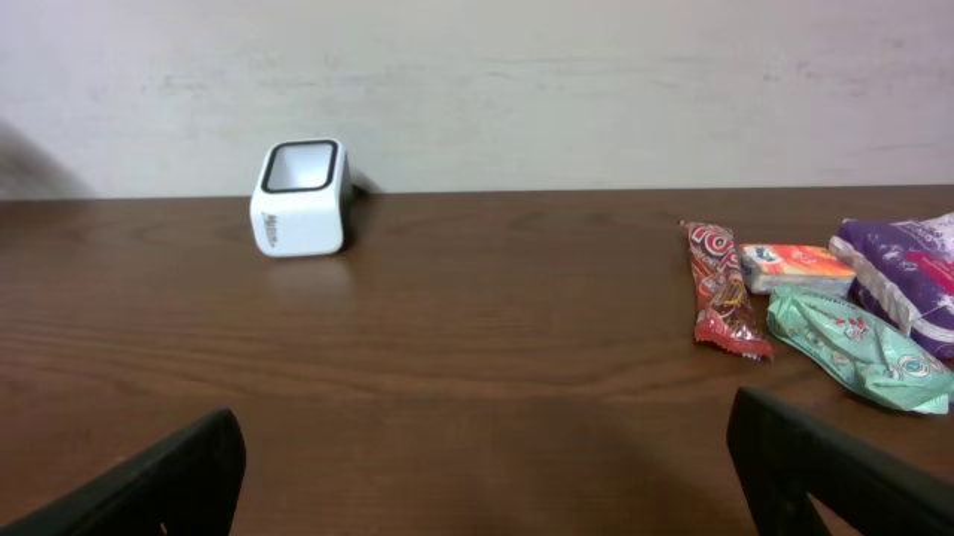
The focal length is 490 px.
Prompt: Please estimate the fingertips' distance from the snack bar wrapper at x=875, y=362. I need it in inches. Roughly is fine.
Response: ~12 in

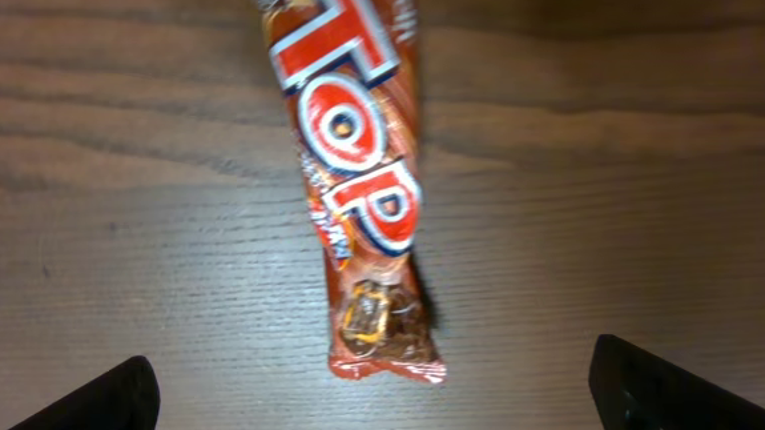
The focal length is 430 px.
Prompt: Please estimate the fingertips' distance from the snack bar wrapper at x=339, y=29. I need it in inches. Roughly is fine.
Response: ~4 in

